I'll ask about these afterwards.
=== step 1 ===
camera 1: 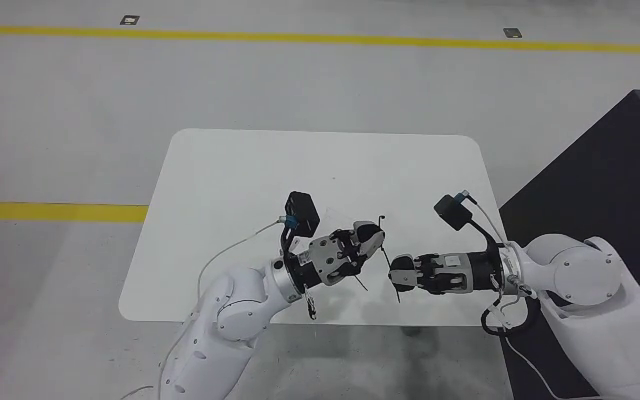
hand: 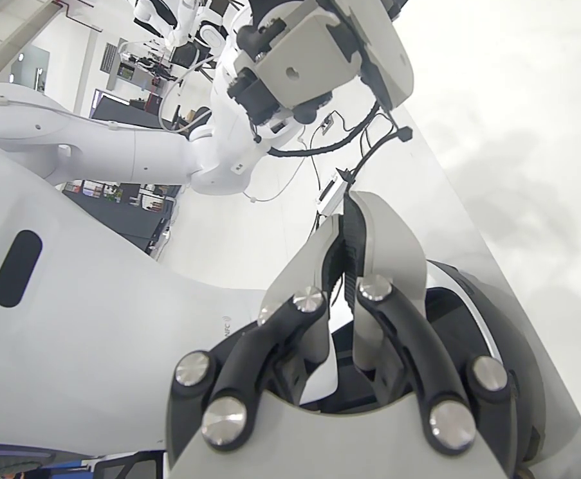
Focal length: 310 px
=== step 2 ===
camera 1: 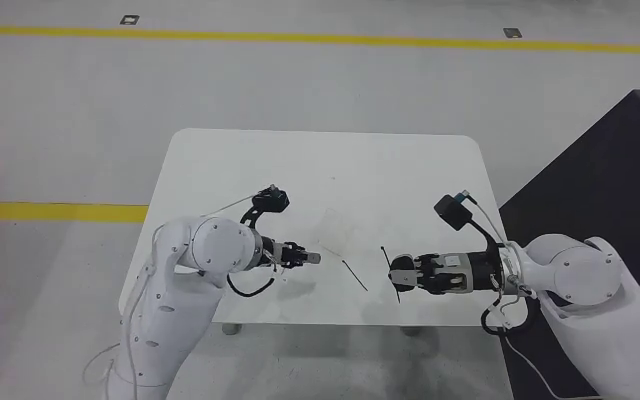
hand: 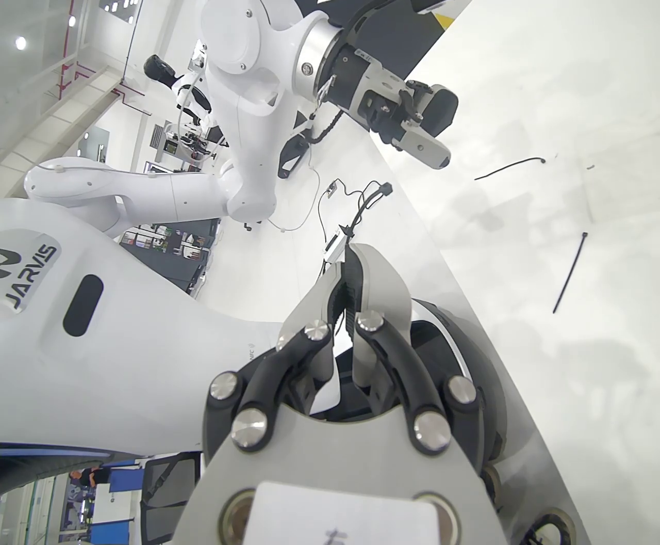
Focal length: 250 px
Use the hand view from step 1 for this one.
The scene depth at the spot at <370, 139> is 153.6 cm.
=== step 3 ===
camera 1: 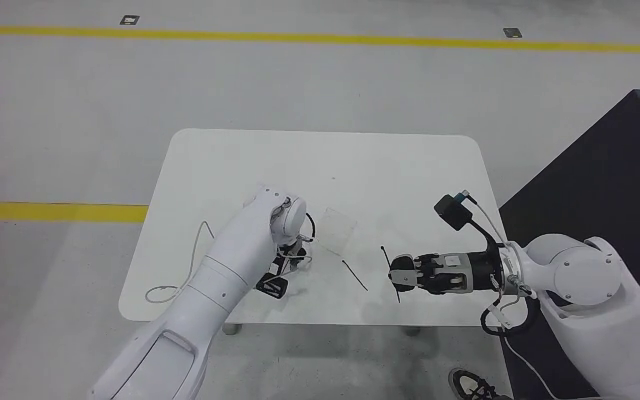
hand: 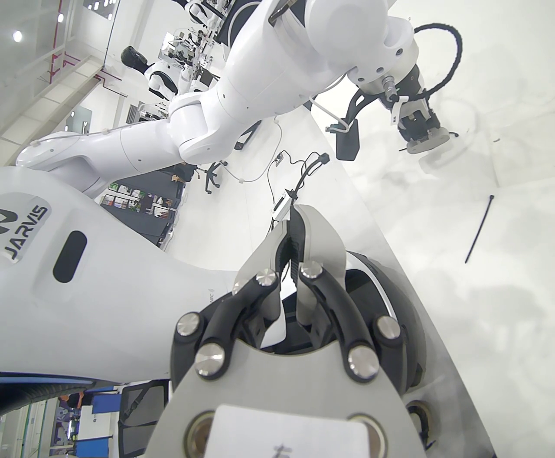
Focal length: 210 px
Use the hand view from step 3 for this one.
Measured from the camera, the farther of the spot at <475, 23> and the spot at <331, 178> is the spot at <331, 178>.
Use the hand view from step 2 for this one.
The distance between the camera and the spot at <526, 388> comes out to 27.2 cm.
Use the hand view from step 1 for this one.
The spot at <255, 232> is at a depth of 235.2 cm.
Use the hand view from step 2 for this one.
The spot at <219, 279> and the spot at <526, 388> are 381.1 cm apart.
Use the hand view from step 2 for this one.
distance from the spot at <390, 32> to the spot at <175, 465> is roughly 306.8 cm
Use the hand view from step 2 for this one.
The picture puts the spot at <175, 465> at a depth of 166.2 cm.
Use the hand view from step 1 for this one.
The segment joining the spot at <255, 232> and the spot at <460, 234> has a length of 156.3 cm.
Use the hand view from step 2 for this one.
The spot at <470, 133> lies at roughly 41.8 cm from the camera.
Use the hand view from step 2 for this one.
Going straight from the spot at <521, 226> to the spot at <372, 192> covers 135.9 cm.
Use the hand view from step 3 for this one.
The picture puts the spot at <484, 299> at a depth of 24.8 cm.
